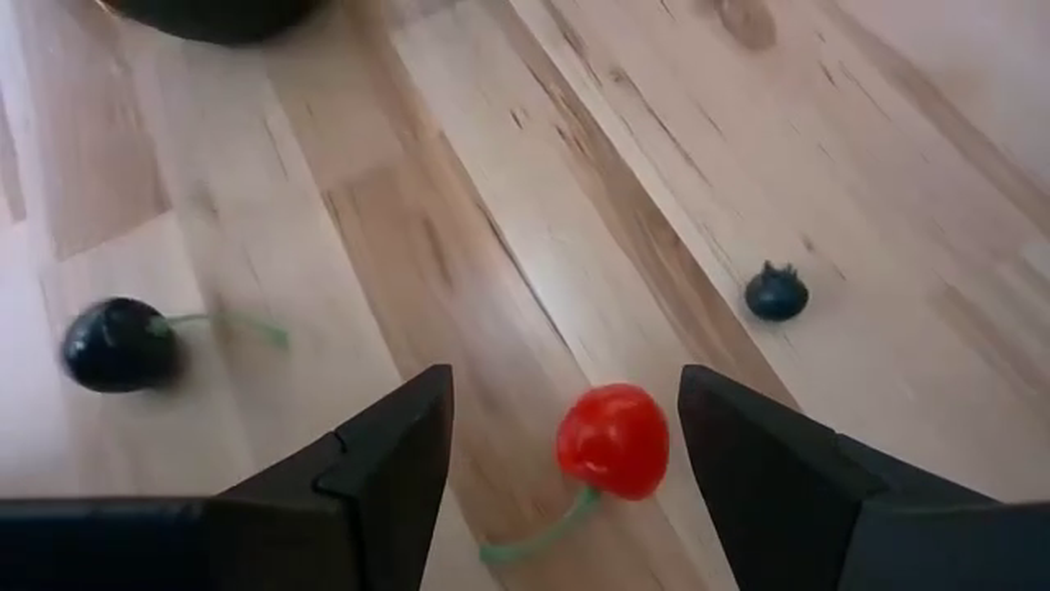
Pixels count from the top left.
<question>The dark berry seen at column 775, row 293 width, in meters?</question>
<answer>Roughly 0.015 meters.</answer>
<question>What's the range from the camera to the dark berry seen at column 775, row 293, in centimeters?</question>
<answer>13.6 centimeters or so.</answer>
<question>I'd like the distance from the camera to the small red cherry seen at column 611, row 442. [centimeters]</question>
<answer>Its depth is about 11.8 centimeters.</answer>
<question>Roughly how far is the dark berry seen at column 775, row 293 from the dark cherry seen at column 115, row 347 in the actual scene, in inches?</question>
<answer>Roughly 6.7 inches in a straight line.</answer>
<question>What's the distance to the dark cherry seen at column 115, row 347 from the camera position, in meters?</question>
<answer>The depth is 0.135 meters.</answer>
